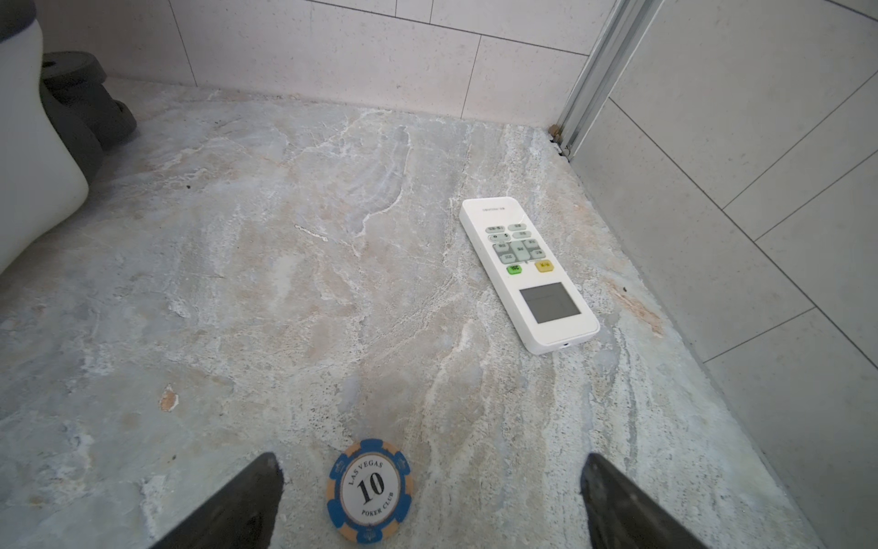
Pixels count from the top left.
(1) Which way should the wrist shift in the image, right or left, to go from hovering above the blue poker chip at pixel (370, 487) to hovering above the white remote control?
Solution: right
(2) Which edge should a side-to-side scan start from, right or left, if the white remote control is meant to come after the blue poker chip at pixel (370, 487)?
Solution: left
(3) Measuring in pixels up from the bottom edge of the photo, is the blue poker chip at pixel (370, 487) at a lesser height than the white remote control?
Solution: yes
